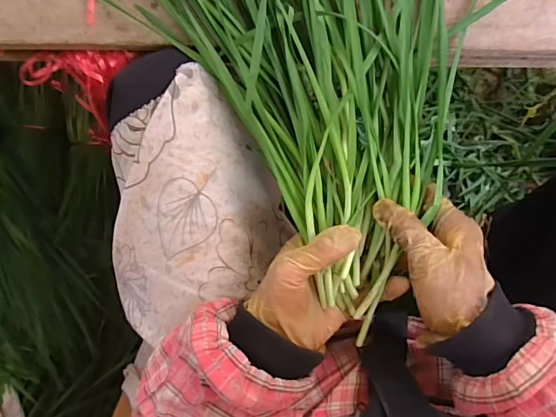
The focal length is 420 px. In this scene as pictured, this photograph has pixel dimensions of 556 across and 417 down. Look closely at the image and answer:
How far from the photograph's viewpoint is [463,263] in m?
0.28

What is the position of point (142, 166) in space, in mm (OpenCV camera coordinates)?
(-105, -32, 330)

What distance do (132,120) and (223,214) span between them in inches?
4.05

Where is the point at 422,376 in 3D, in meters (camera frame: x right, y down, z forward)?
(0.117, 0.136, 0.337)

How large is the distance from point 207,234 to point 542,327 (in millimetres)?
246

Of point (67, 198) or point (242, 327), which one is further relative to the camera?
point (67, 198)

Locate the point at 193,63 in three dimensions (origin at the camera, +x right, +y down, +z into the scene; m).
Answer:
(-0.067, -0.115, 0.339)

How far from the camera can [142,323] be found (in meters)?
0.36

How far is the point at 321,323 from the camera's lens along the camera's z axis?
12.36 inches

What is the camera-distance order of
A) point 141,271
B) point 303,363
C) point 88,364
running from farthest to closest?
point 88,364 > point 141,271 > point 303,363

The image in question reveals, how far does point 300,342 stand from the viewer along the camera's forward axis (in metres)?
0.30

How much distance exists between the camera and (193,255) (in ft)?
1.10

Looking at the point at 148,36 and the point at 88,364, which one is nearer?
the point at 148,36

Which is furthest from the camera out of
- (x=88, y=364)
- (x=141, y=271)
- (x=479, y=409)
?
(x=88, y=364)

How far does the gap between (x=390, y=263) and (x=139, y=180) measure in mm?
204

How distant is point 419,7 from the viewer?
1.106ft

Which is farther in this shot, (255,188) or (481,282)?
(255,188)

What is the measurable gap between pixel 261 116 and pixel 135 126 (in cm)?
9.9

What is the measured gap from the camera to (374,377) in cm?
32.0

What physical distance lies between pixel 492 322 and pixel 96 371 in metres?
0.55

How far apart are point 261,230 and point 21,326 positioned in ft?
1.33

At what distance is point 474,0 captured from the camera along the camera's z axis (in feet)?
1.11

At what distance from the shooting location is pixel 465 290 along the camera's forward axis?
274mm
